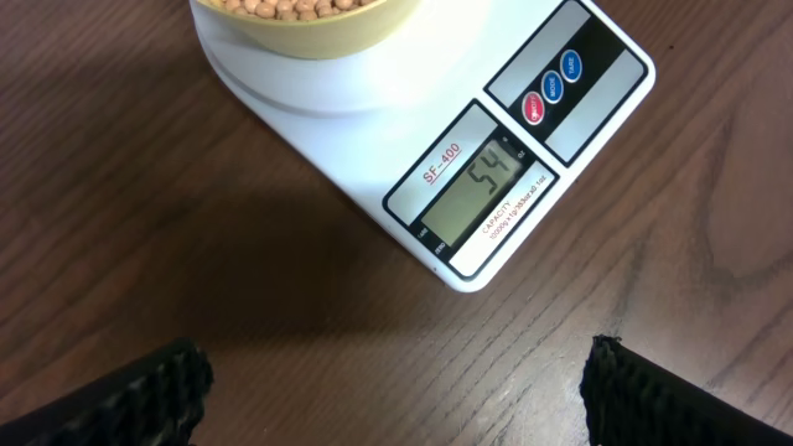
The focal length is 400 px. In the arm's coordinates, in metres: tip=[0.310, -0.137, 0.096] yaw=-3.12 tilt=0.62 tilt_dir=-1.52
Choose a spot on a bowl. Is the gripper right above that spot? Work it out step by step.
Bowl: pixel (331, 37)
Where the gripper would land: (401, 327)
Gap right in the picture ≈ -0.026 m
Gap up in the picture ≈ 0.110 m
Picture right, in the arm's axes = (cos(yaw), sin(yaw)) = (cos(-3.12), sin(-3.12)) = (-1.000, -0.022)
Picture up, in the arm's axes = (-sin(yaw), cos(yaw)) = (0.022, -1.000)
Move = gap right * picture right + gap up * picture up = -0.026 * (-1.000, -0.022) + 0.110 * (0.022, -1.000) = (0.028, -0.109) m
Target = tip + move = (0.310, -0.137) + (0.028, -0.109) = (0.338, -0.246) m
Distance to move = sqrt(0.028^2 + (-0.109)^2) = 0.113 m
Lined up (within 0.02 m)? 0.113 >= 0.02, so no
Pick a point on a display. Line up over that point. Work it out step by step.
Display: pixel (493, 167)
Where the gripper would land: (401, 327)
Gap right in the picture ≈ 0.043 m
Gap up in the picture ≈ 0.075 m
Picture right, in the arm's axes = (cos(yaw), sin(yaw)) = (cos(-3.12), sin(-3.12)) = (-1.000, -0.022)
Picture up, in the arm's axes = (-sin(yaw), cos(yaw)) = (0.022, -1.000)
Move = gap right * picture right + gap up * picture up = 0.043 * (-1.000, -0.022) + 0.075 * (0.022, -1.000) = (-0.041, -0.076) m
Target = tip + move = (0.310, -0.137) + (-0.041, -0.076) = (0.269, -0.213) m
Distance to move = sqrt((-0.041)^2 + (-0.076)^2) = 0.086 m
Lined up already (within 0.02 m)? 0.086 >= 0.02, so no
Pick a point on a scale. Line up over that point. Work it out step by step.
Scale: pixel (452, 123)
Where the gripper would land: (401, 327)
Gap right in the picture ≈ 0.023 m
Gap up in the picture ≈ 0.095 m
Picture right, in the arm's axes = (cos(yaw), sin(yaw)) = (cos(-3.12), sin(-3.12)) = (-1.000, -0.022)
Picture up, in the arm's axes = (-sin(yaw), cos(yaw)) = (0.022, -1.000)
Move = gap right * picture right + gap up * picture up = 0.023 * (-1.000, -0.022) + 0.095 * (0.022, -1.000) = (-0.021, -0.096) m
Target = tip + move = (0.310, -0.137) + (-0.021, -0.096) = (0.289, -0.233) m
Distance to move = sqrt((-0.021)^2 + (-0.096)^2) = 0.098 m
Lined up already (within 0.02 m)? 0.098 >= 0.02, so no
